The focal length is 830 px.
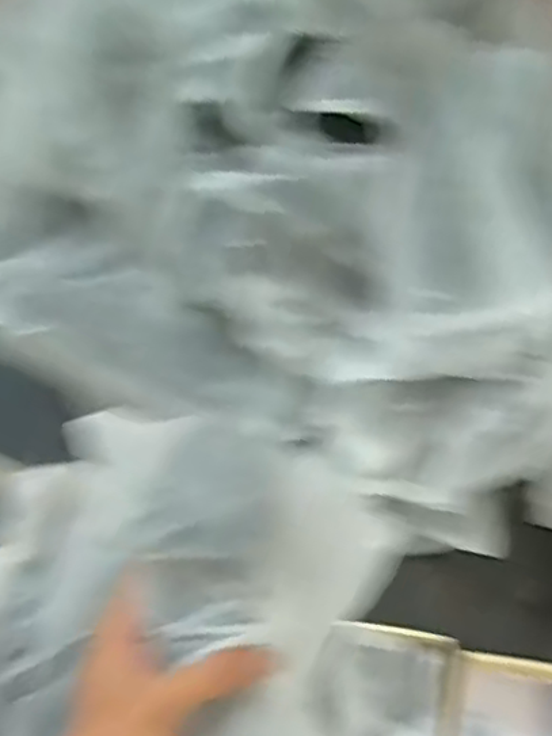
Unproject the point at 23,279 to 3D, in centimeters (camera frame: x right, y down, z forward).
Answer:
(-21.7, -7.3, 75.3)

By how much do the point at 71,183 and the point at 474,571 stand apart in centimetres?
52.8

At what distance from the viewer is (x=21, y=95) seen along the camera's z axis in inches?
32.32

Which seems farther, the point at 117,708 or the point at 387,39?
the point at 387,39

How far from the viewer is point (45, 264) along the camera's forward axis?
0.758 meters

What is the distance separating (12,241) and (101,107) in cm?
20.5

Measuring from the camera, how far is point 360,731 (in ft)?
2.074

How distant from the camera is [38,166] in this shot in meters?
0.834

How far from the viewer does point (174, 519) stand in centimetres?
42.1

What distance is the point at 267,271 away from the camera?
697 mm

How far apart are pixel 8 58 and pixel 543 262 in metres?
0.517

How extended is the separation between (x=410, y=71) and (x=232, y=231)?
19.6 cm

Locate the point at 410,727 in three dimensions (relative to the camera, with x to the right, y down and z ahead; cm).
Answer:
(11.0, 29.6, 64.4)

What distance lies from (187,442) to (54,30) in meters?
0.526

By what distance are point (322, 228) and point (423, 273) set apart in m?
0.087

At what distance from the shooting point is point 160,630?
0.427 meters

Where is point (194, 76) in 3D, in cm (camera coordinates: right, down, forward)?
(-6.1, -22.1, 68.1)

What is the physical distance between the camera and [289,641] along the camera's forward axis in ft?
1.399

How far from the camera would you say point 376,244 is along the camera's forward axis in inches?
26.05
